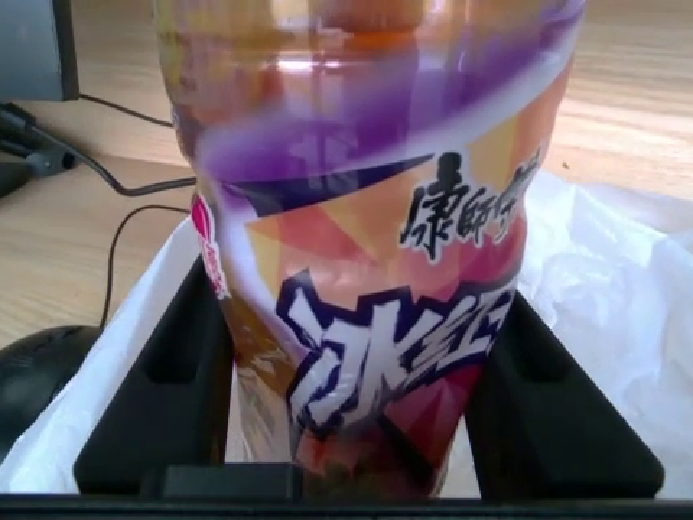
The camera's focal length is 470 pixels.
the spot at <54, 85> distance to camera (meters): 0.266
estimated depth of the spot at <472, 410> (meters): 0.096
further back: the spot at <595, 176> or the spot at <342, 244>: spot at <595, 176>
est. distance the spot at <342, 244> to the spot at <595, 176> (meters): 0.352
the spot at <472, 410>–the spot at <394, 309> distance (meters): 0.039
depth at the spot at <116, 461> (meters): 0.065
